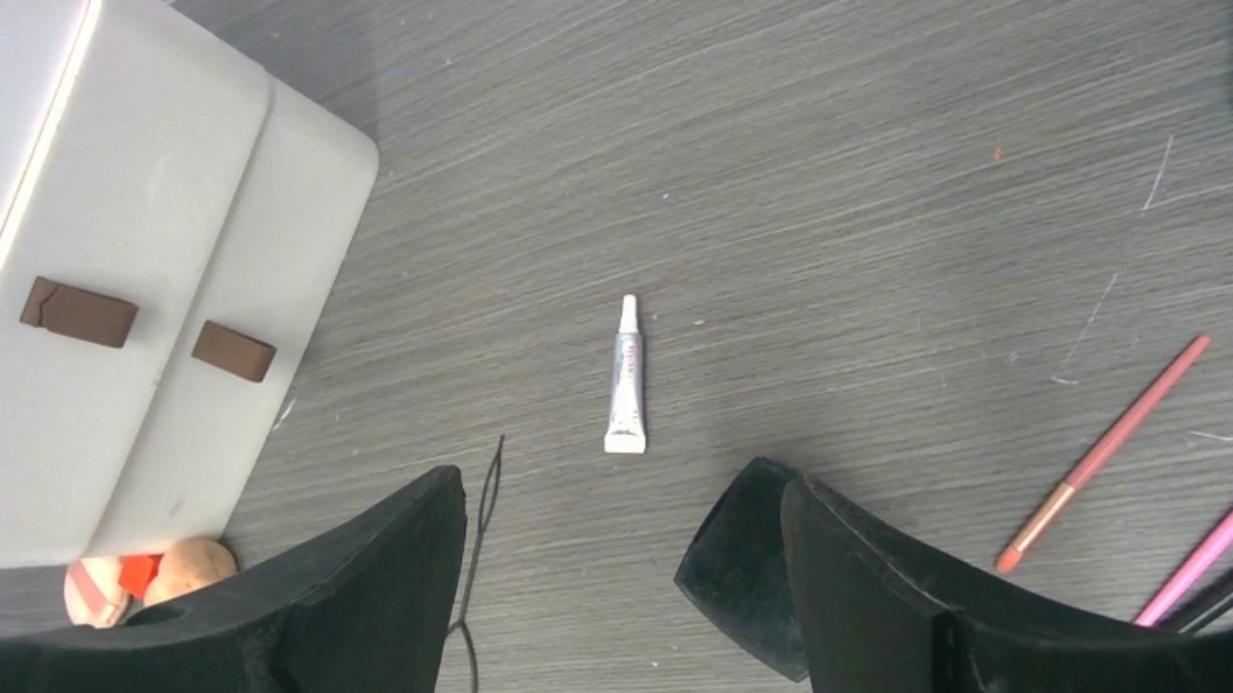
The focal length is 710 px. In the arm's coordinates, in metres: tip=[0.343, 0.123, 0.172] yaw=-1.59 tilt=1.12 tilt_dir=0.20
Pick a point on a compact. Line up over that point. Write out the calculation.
Compact: at (736, 568)
Spot straight below the gripper: (788, 517)
Offset right in the image ≈ -0.018 m
Offset up in the image ≈ -0.020 m
Image right, in the arm's axes = (cos(yaw), sin(yaw)) = (cos(-1.59), sin(-1.59)) = (-0.019, -1.000)
Image up, in the arm's axes = (-sin(yaw), cos(yaw)) = (1.000, -0.019)
Move = offset right × image right + offset up × image up = -0.018 × (-0.019, -1.000) + (-0.020) × (1.000, -0.019) = (-0.020, 0.018) m
Target = tip + move = (0.343, 0.123) + (-0.020, 0.018) = (0.323, 0.141) m
Distance to move = √((-0.020)² + 0.018²) = 0.027 m
Lined up already (within 0.02 m)? 0.027 ≥ 0.02, so no
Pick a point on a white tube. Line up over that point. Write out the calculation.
White tube: at (624, 376)
Spot straight below the gripper: (788, 517)
Offset right in the image ≈ -0.068 m
Offset up in the image ≈ 0.064 m
Image right, in the arm's axes = (cos(yaw), sin(yaw)) = (cos(-1.59), sin(-1.59)) = (-0.019, -1.000)
Image up, in the arm's axes = (-sin(yaw), cos(yaw)) = (1.000, -0.019)
Move = offset right × image right + offset up × image up = -0.068 × (-0.019, -1.000) + 0.064 × (1.000, -0.019) = (0.065, 0.067) m
Target = tip + move = (0.343, 0.123) + (0.065, 0.067) = (0.408, 0.190) m
Distance to move = √(0.065² + 0.067²) = 0.093 m
Lined up already (within 0.02 m)? 0.093 ≥ 0.02, so no
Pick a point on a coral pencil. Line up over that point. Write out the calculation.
Coral pencil: at (1107, 453)
Spot straight below the gripper: (788, 517)
Offset right in the image ≈ 0.113 m
Offset up in the image ≈ 0.019 m
Image right, in the arm's axes = (cos(yaw), sin(yaw)) = (cos(-1.59), sin(-1.59)) = (-0.019, -1.000)
Image up, in the arm's axes = (-sin(yaw), cos(yaw)) = (1.000, -0.019)
Move = offset right × image right + offset up × image up = 0.113 × (-0.019, -1.000) + 0.019 × (1.000, -0.019) = (0.017, -0.113) m
Target = tip + move = (0.343, 0.123) + (0.017, -0.113) = (0.360, 0.010) m
Distance to move = √(0.017² + (-0.113)²) = 0.114 m
Lined up already (within 0.02 m)? 0.114 ≥ 0.02, so no
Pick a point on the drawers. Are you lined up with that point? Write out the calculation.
Drawers: at (111, 231)
Spot straight below the gripper: (788, 517)
Offset right in the image ≈ -0.253 m
Offset up in the image ≈ 0.120 m
Image right, in the arm's axes = (cos(yaw), sin(yaw)) = (cos(-1.59), sin(-1.59)) = (-0.019, -1.000)
Image up, in the arm's axes = (-sin(yaw), cos(yaw)) = (1.000, -0.019)
Move = offset right × image right + offset up × image up = -0.253 × (-0.019, -1.000) + 0.120 × (1.000, -0.019) = (0.125, 0.251) m
Target = tip + move = (0.343, 0.123) + (0.125, 0.251) = (0.468, 0.374) m
Distance to move = √(0.125² + 0.251²) = 0.280 m
Lined up (within 0.02 m)? 0.280 ≥ 0.02, so no
